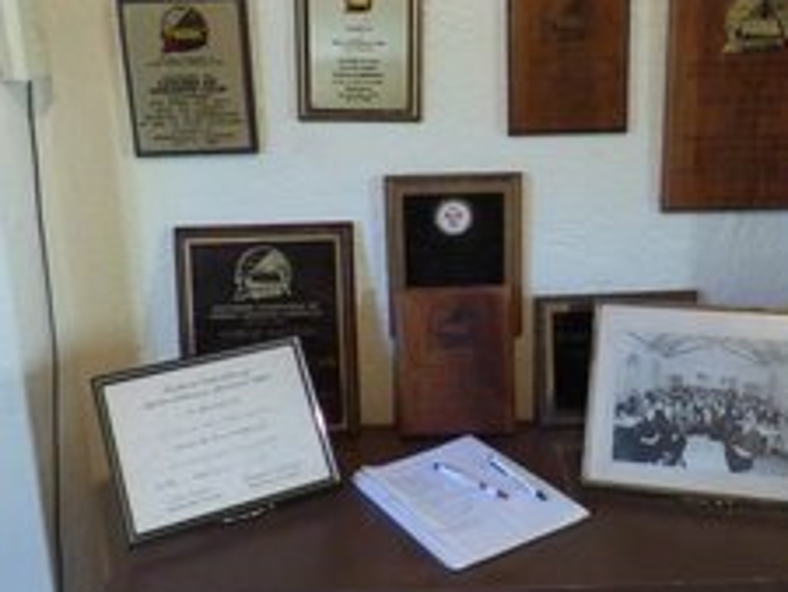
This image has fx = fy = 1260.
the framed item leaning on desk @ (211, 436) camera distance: 65.4 inches
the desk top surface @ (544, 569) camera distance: 60.0 inches
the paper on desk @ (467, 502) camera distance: 64.6 inches
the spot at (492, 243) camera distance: 71.1 inches
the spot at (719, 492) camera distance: 65.2 inches
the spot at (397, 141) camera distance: 70.0 inches
